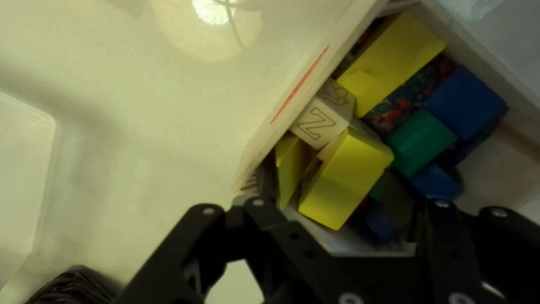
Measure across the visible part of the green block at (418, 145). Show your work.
Actual size ≈ 2.7 cm
Edges: (401, 125), (431, 160)
Apparent size = √((431 - 401)² + (160 - 125)²) = 46 px
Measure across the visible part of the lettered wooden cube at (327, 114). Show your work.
Actual size ≈ 3.8 cm
Edges: (306, 142), (347, 90)
Apparent size = √((347 - 306)² + (142 - 90)²) = 66 px
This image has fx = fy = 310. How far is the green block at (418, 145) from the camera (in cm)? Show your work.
Distance = focal length · actual size / apparent size = 310 · 2.7 / 46 = 18.2 cm
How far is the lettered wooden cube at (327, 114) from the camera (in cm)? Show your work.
Distance = focal length · actual size / apparent size = 310 · 3.8 / 66 = 17.8 cm
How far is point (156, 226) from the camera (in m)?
0.264
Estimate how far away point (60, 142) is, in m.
0.236
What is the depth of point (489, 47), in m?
0.187
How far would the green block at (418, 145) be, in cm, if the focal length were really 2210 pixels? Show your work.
Distance = focal length · actual size / apparent size = 2210 · 2.7 / 46 = 129.7 cm
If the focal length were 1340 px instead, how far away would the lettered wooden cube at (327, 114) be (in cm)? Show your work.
Distance = focal length · actual size / apparent size = 1340 · 3.8 / 66 = 77.2 cm
